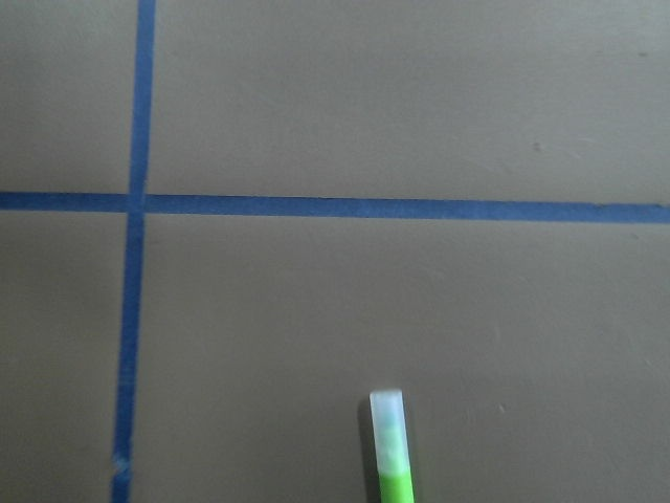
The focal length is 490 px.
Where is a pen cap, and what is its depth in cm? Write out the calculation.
Pixel: (384, 402)
Endpoints: (385, 390), (394, 475)
Size in the image = √((394 − 385)² + (475 − 390)²) = 85 px
Actual size ≈ 4.0 cm
Depth = focal length × actual size / size in the image = 490 × 4.0 / 85 = 23.1 cm
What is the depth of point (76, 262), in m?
0.255
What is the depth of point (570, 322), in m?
0.241
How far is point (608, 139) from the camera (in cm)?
24.5
